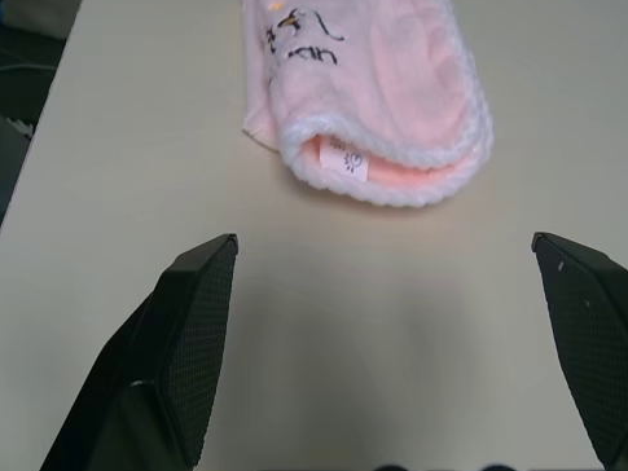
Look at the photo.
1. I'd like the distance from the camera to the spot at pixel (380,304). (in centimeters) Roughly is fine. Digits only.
23
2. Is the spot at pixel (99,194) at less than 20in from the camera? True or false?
true
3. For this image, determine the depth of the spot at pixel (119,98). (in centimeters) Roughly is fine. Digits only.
26
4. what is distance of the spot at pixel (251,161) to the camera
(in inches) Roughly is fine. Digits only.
10
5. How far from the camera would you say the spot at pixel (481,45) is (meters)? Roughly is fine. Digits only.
0.37
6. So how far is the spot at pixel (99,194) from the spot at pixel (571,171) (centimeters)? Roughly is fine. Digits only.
27
